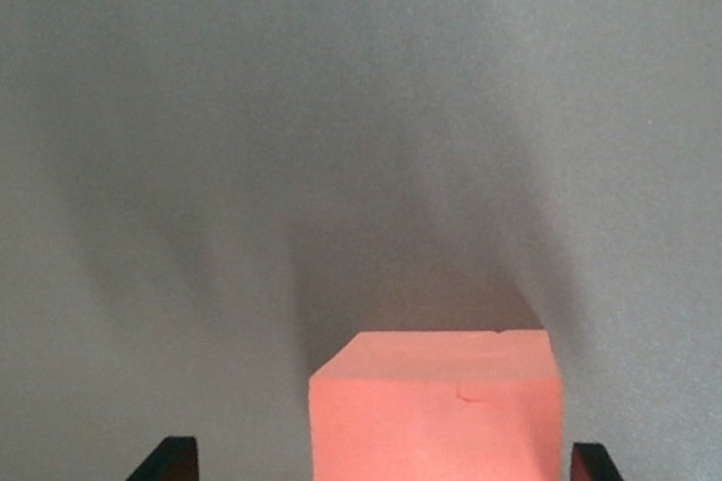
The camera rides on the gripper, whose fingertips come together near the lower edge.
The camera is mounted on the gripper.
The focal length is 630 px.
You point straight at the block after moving 14 mm to the right and 11 mm up.
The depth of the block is 146 mm.
